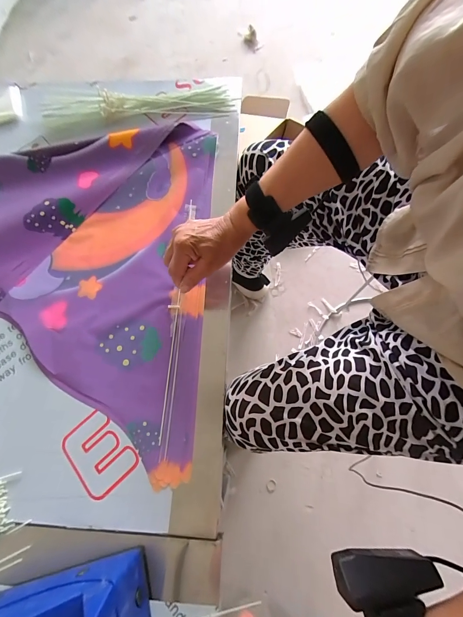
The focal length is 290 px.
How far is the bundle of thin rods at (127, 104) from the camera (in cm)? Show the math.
Endpoints: (42, 110), (231, 96)
Actual span ≈ 37.4 cm
Span in the image = √((231 - 42)² + (110 - 96)²) = 190 px
Distance = focal length × actual span / span in the image = 290 × 37.4 / 190 = 57.1 cm
